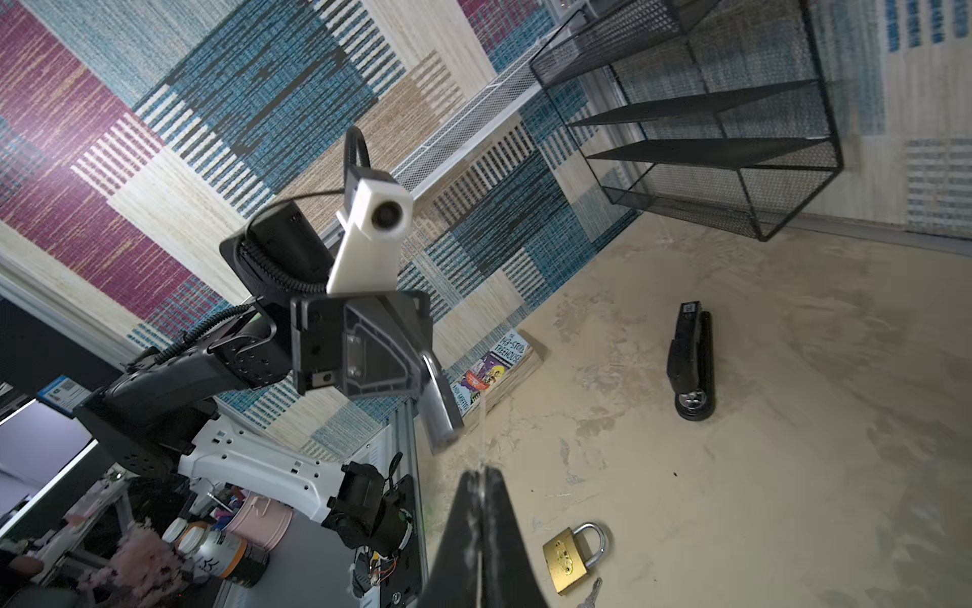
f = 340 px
1. How far is the padlock near (x=568, y=566) from me, looking through this camera in centimetres? Round it.
37
2. I'm curious how long the padlock near (x=568, y=566) is. In centimetres, please. Round it.
7
